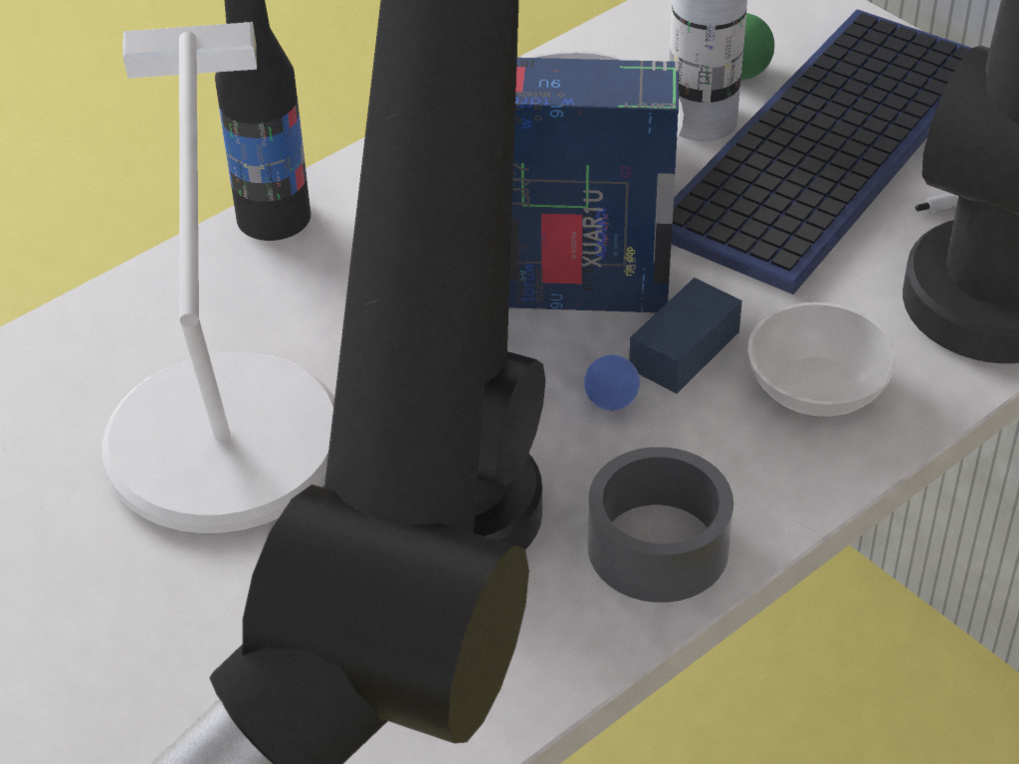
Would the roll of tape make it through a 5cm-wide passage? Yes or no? No.
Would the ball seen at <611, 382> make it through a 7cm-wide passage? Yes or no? Yes.
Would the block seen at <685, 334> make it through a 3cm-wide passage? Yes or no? No.
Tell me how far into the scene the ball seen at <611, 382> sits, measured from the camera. It's 134cm away.
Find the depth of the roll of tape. Close to 129cm.
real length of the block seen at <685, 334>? 9cm or so.
